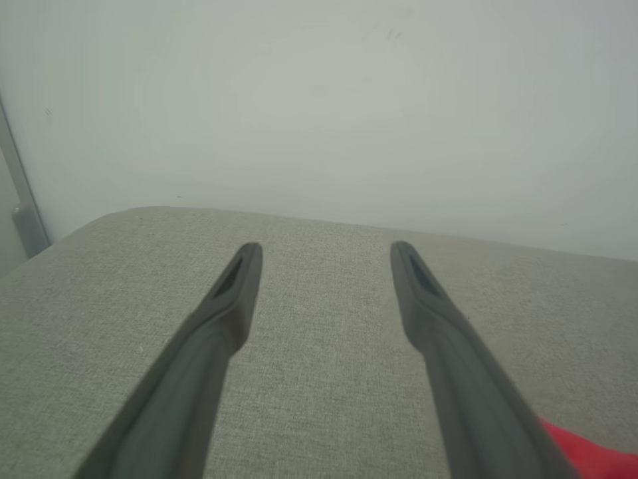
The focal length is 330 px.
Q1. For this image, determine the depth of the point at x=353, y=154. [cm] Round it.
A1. 57 cm

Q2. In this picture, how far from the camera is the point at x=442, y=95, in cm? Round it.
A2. 50 cm

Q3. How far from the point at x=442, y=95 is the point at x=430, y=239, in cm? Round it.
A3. 25 cm

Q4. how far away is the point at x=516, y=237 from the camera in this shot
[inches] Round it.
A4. 24 in

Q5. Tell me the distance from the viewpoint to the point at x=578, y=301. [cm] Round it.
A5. 33 cm

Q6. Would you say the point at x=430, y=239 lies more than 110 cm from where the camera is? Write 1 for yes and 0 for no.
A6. 0

